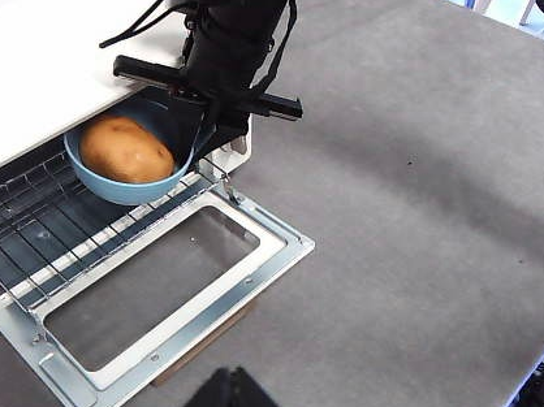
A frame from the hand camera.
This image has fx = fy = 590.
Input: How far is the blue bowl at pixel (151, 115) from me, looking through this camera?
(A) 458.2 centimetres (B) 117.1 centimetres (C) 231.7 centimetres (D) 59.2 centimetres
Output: D
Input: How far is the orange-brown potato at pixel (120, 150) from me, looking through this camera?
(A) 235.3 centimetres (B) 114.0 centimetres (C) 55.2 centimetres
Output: C
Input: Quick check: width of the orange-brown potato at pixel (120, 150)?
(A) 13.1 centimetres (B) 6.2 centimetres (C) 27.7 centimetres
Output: B
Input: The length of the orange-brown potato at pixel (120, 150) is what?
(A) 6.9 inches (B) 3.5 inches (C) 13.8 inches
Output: B
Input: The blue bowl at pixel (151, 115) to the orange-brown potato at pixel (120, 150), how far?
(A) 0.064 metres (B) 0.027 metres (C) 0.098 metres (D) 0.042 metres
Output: A
